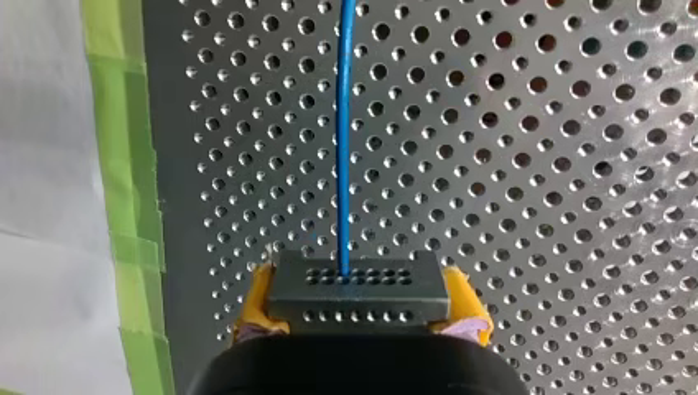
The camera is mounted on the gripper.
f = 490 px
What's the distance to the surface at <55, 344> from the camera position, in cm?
44 cm
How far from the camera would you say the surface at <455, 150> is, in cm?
27 cm
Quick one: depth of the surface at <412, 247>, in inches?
12 in
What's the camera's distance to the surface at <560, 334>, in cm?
31 cm
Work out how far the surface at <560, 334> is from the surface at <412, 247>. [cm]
11 cm
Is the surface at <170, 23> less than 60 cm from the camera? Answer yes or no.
Yes
